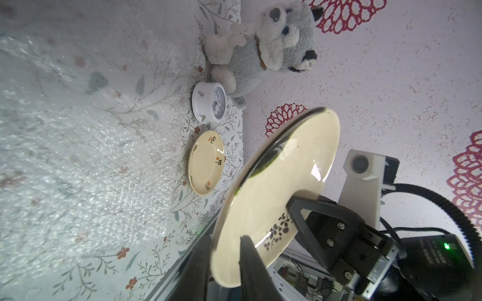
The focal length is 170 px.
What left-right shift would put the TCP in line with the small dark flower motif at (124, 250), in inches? left: 6.3 in
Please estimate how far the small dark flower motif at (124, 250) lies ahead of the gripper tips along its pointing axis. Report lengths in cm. 10.1 cm
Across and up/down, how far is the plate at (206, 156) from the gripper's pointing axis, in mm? left: 57 mm, down: 117 mm
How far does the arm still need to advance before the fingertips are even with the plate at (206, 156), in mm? 307 mm
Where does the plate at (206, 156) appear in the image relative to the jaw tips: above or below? above
